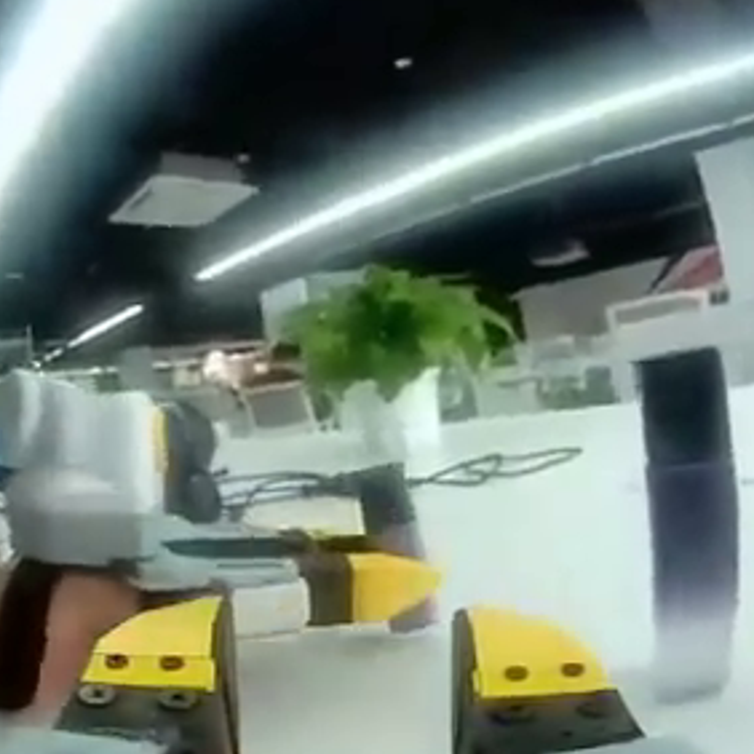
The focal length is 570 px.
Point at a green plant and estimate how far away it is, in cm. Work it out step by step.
Position in the image: (389, 327)
Edges: (375, 265), (417, 375)
Size in pixels = √((417 - 375)² + (375 - 265)²) = 118 px
Physical size ≈ 18.9 cm
Distance from the camera = focal length × physical size / size in pixels = 570 × 18.9 / 118 = 91.3 cm
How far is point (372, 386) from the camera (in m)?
0.926
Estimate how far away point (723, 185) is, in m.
4.034
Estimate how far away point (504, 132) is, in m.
3.726
